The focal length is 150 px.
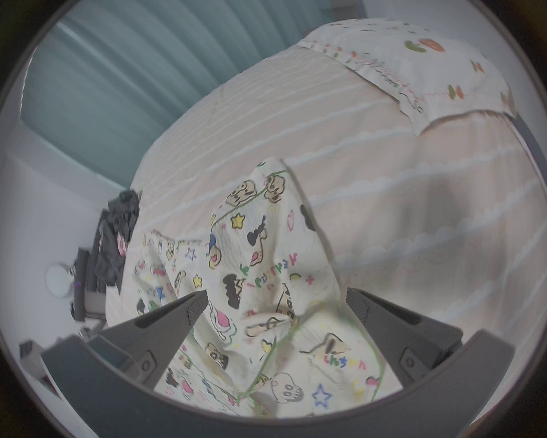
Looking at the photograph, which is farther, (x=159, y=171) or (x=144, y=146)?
(x=144, y=146)

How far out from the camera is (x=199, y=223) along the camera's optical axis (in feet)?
0.85

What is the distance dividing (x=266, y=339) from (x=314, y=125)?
0.31 m

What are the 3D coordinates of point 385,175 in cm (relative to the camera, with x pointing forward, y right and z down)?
(14.2, 13.1, -5.1)

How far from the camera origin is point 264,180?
0.21 m

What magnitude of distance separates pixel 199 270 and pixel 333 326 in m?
0.20

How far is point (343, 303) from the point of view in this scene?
0.396ft

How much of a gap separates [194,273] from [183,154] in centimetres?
42.5

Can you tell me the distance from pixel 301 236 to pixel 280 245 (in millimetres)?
25

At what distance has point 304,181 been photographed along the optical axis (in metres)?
0.19

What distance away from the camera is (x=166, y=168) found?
48.9 centimetres

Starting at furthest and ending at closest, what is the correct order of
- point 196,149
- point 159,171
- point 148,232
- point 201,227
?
1. point 159,171
2. point 196,149
3. point 148,232
4. point 201,227

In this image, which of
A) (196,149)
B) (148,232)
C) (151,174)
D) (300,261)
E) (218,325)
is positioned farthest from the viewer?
(151,174)

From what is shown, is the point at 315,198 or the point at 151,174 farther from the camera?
the point at 151,174

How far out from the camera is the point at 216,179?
284mm

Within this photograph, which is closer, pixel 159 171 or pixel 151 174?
pixel 159 171

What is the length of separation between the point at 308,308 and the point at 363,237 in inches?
3.46

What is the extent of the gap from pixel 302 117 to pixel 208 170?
0.23 metres

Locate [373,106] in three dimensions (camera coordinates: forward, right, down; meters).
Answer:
(0.176, 0.165, -0.184)

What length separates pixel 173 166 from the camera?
452 millimetres

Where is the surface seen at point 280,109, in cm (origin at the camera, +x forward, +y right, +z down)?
(27.8, 1.6, -23.9)

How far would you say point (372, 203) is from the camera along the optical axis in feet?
0.46

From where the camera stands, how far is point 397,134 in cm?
14.7
